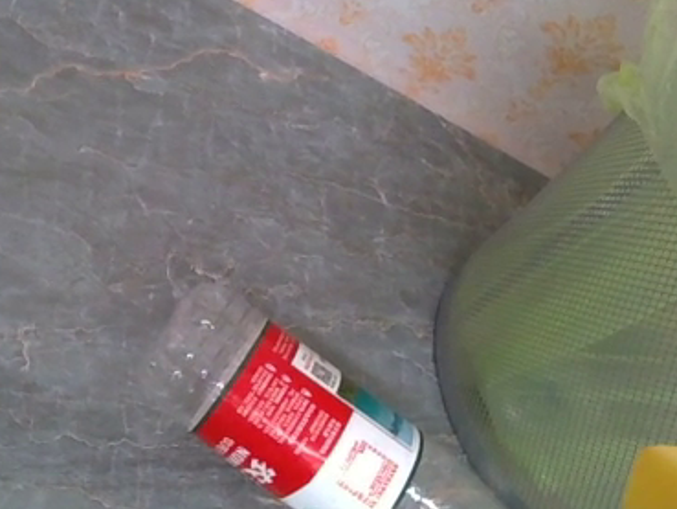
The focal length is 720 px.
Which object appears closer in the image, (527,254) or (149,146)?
(527,254)

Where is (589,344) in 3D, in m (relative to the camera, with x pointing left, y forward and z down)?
(-0.113, 0.343, 0.040)

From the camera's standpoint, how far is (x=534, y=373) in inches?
14.75

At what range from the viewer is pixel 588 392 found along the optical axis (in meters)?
0.349

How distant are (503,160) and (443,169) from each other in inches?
2.39

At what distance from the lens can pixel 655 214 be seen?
308 mm

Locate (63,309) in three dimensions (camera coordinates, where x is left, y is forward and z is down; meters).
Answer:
(0.138, 0.352, 0.028)

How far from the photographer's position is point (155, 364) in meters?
0.314

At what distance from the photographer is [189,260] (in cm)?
39.7

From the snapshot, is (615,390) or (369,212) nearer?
(615,390)

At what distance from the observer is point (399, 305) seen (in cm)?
44.7

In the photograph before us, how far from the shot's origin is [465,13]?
0.492m

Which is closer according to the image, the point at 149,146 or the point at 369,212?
the point at 149,146

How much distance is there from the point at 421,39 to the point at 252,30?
12.0 centimetres

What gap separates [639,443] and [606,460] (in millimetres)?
22

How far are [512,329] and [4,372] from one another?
0.254m

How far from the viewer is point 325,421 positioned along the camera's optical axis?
1.057 feet
